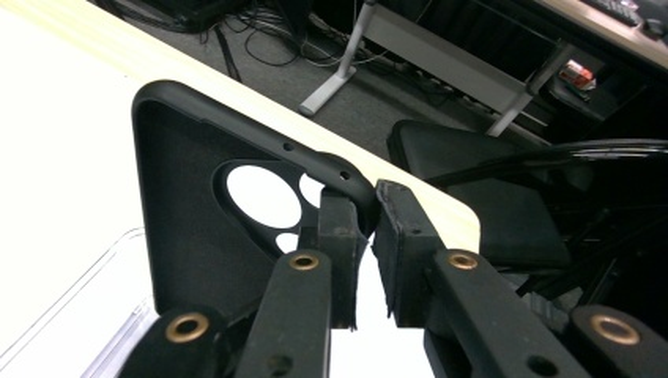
### Distance from camera to the spot at pixel (262, 66): does it exceed 0.7 meters? Yes or no?
yes

### Figure out the depth difference between the spot at pixel (226, 57) and the closer spot at pixel (465, 163)
roughly 0.67 meters

### how far away is the spot at pixel (470, 103) from the camera in this shot
roughly 1.90 meters

### What's the range from the camera to the spot at pixel (638, 306)?
roughly 0.95 meters

### Is the spot at pixel (440, 101) located more distant from the camera compared to the spot at pixel (580, 77)? Yes or no?
yes

### Report the point-to-point distance between the spot at pixel (262, 66) and the spot at pixel (580, 77).
roughly 1.39 meters

